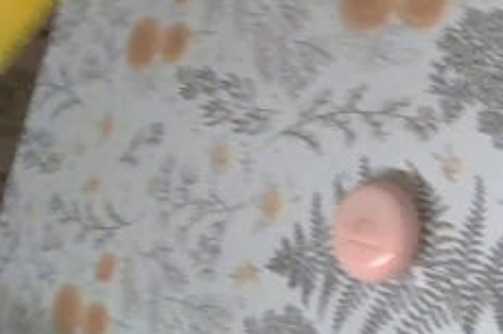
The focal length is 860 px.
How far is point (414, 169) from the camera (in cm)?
42.8
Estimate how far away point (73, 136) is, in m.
0.671
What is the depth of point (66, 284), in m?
0.629
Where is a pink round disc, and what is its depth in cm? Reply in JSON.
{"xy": [375, 219], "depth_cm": 41.4}
